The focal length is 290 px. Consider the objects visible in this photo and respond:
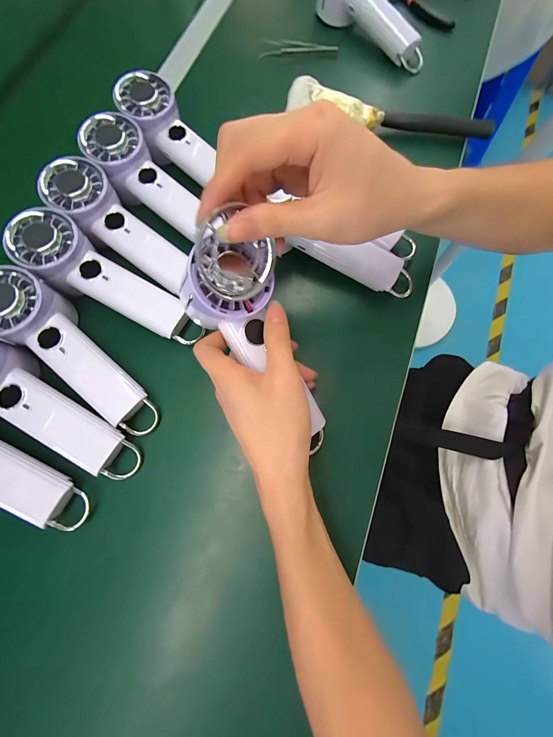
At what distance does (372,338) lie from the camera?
0.438 metres

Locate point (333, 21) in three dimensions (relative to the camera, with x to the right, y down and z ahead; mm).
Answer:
(85, -514, 435)

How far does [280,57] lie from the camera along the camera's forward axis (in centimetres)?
41.8

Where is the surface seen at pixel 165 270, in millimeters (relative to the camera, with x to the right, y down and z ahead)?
(-115, -101, 304)

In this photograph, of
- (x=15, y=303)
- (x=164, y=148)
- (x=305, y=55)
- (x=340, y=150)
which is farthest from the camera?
(x=305, y=55)

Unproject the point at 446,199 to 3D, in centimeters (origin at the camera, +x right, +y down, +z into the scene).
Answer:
(11.0, -11.0, 19.1)

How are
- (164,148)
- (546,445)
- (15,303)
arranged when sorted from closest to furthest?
(15,303) → (546,445) → (164,148)

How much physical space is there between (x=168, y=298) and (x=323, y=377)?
0.855 feet

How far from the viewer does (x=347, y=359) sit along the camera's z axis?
455 millimetres

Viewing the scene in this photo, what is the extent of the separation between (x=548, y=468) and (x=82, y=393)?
454 millimetres

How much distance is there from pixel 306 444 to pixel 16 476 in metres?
0.252

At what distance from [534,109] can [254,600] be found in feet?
7.750

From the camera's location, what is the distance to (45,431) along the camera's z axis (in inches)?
10.24

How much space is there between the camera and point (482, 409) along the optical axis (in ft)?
1.192

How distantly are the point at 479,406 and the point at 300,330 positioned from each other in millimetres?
254

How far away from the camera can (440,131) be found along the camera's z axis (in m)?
0.369

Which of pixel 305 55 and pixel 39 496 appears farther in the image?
pixel 305 55

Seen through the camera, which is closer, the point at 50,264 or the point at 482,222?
the point at 482,222

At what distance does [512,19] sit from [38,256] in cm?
140.0

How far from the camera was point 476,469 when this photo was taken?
0.334 meters

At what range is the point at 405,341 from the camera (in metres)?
0.427

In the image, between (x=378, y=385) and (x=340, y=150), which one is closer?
(x=340, y=150)

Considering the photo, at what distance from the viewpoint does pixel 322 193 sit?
168 millimetres
